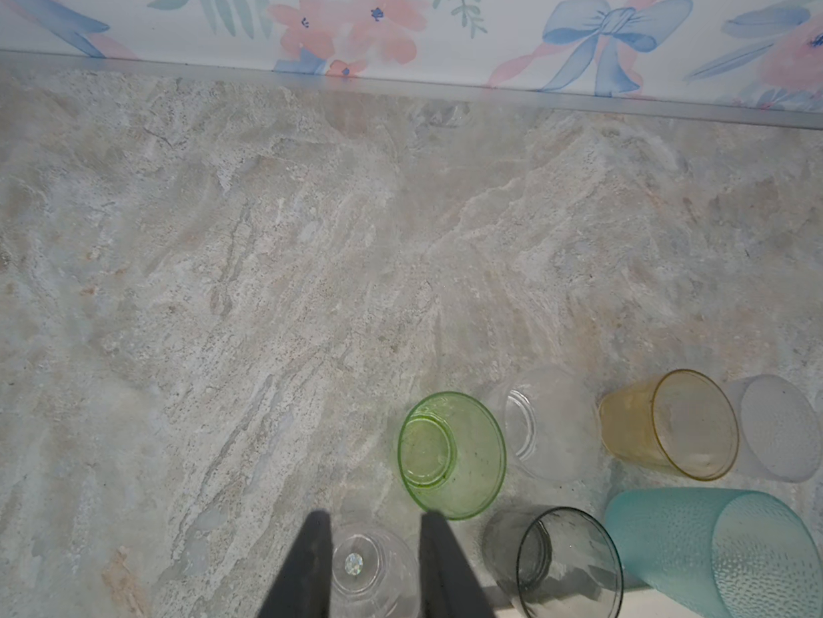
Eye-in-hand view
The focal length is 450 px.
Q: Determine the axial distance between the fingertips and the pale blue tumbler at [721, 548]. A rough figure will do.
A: 4 inches
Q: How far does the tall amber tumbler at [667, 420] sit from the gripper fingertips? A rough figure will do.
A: 12 inches
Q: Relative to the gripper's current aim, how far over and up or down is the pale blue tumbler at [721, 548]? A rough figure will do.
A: 8 inches right, 7 inches down
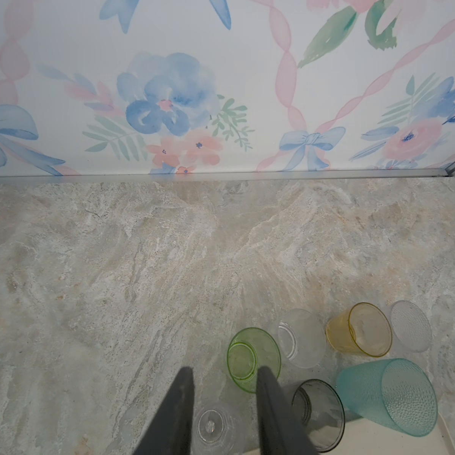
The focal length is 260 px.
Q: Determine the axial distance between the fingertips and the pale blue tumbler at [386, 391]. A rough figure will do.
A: 5 inches
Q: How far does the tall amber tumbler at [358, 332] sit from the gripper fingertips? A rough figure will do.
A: 14 inches
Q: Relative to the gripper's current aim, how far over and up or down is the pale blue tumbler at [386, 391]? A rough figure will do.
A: 8 inches right, 9 inches down
